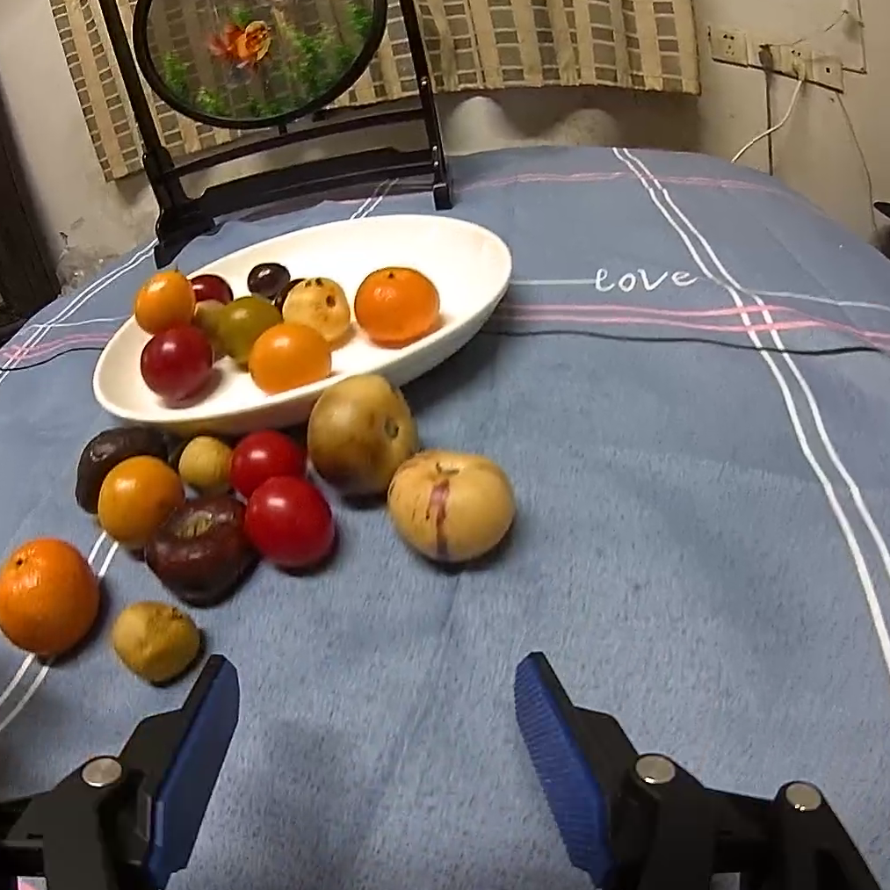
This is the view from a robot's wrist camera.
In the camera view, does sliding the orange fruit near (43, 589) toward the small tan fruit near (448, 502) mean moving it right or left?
Right
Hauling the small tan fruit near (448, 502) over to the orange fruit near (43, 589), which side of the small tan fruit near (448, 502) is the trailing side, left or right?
Right
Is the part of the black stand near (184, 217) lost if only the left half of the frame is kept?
No
